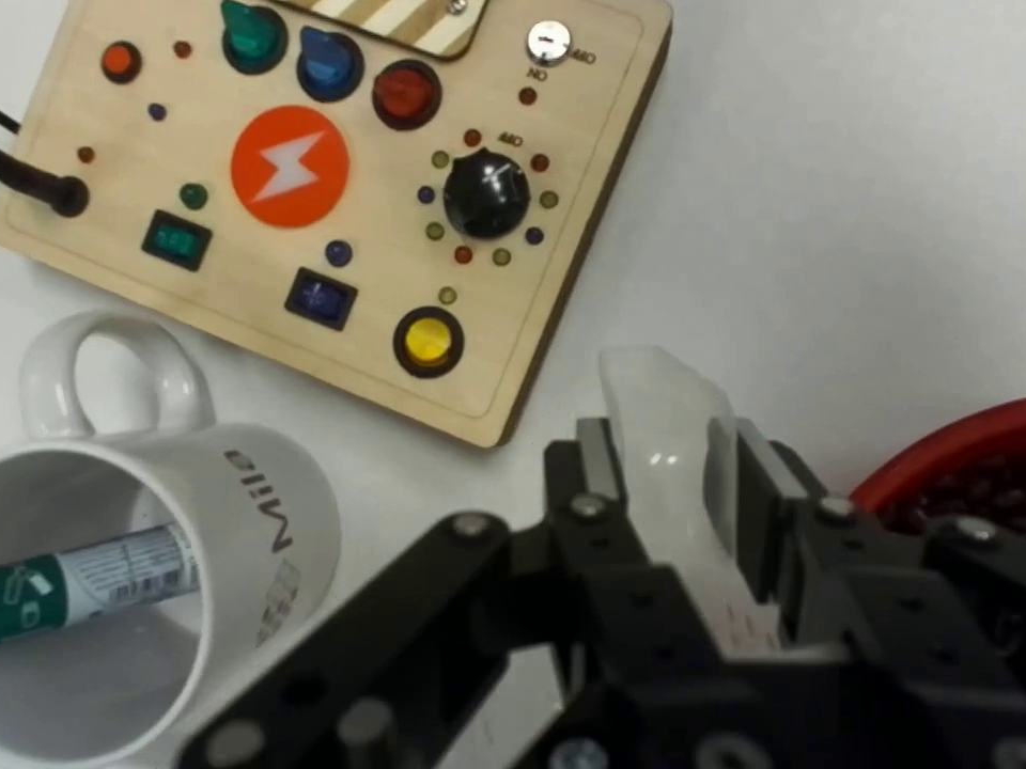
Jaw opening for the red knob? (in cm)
2.2
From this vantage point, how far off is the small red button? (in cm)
26.1
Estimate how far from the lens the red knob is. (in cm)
24.5
